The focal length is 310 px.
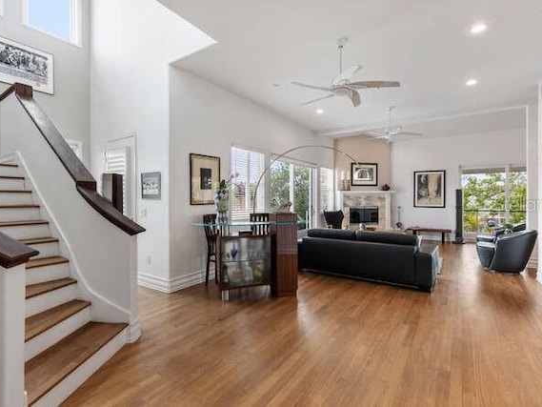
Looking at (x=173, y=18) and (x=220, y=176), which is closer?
(x=173, y=18)

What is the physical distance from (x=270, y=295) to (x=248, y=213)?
7.12 ft

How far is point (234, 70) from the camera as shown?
15.0 ft

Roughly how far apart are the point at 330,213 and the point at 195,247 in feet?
15.3

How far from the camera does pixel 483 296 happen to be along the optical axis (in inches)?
158

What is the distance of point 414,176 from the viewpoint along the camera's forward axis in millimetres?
9523

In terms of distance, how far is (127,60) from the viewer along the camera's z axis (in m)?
4.99

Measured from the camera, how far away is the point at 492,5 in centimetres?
300

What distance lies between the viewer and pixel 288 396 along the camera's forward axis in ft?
6.66

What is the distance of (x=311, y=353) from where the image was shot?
2.59 m

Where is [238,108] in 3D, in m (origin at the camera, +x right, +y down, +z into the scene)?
(-0.59, -1.74, 5.64)

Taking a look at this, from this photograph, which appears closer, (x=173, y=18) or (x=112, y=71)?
(x=173, y=18)

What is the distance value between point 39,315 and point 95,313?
45 cm

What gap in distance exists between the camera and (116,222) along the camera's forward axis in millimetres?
2642

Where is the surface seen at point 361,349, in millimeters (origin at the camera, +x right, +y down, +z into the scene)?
(781, 1256, 2647)

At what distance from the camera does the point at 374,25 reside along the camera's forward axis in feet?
11.1

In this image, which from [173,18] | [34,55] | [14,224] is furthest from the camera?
[34,55]

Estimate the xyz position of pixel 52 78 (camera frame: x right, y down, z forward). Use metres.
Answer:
(-3.70, -2.12, 5.29)

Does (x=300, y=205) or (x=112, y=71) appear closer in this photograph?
(x=112, y=71)

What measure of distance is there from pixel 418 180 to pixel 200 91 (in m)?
7.38

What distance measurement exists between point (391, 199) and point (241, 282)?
721cm

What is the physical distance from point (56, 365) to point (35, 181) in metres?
2.02

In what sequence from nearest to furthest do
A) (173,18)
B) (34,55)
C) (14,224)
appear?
(14,224)
(173,18)
(34,55)
